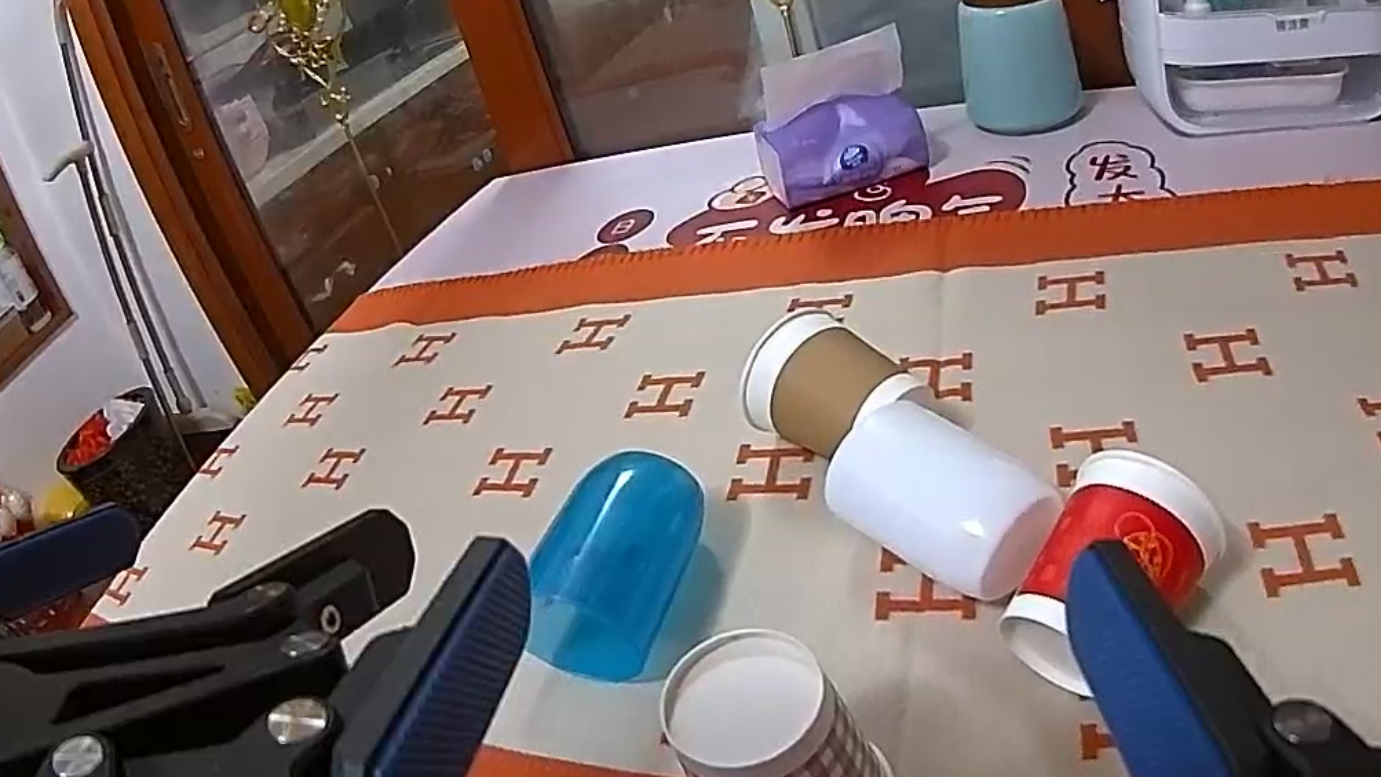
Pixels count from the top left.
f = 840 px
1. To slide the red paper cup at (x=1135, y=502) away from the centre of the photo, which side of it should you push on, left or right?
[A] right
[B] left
[B]
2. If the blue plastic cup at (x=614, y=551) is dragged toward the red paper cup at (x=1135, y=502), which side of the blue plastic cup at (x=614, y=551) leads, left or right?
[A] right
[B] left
[A]
